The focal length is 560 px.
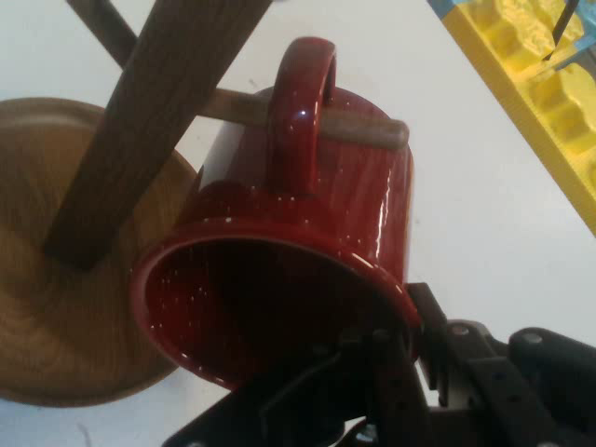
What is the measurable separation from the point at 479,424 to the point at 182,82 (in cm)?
11.1

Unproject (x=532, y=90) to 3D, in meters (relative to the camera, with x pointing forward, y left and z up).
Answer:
(0.803, -0.329, 0.187)

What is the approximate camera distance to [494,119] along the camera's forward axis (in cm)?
54.2

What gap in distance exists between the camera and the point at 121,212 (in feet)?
0.688

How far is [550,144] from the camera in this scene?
0.786 m

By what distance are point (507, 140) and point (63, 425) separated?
0.451 m

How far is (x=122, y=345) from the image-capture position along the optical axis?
0.829ft

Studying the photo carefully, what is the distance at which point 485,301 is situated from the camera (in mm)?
422

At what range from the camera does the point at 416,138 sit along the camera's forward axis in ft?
1.517

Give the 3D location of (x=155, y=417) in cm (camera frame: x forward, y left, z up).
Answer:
(26.0, 6.6, -9.0)

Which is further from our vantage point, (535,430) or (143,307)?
(143,307)

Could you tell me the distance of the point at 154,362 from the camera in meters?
0.256

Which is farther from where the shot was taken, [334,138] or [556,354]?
[334,138]

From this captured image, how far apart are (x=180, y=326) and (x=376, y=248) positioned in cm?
7.8

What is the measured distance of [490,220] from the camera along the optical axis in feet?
1.537

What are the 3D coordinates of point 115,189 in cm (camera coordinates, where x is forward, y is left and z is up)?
(19.8, 6.4, 1.2)

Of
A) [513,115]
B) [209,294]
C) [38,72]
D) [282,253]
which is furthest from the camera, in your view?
[513,115]

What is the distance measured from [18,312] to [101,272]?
0.128 feet

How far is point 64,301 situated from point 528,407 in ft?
0.670

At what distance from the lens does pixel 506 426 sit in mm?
95

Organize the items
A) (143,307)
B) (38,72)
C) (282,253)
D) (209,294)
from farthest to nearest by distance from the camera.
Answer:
(38,72), (282,253), (209,294), (143,307)

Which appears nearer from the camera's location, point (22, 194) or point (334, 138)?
point (334, 138)

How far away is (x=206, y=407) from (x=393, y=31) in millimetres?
377
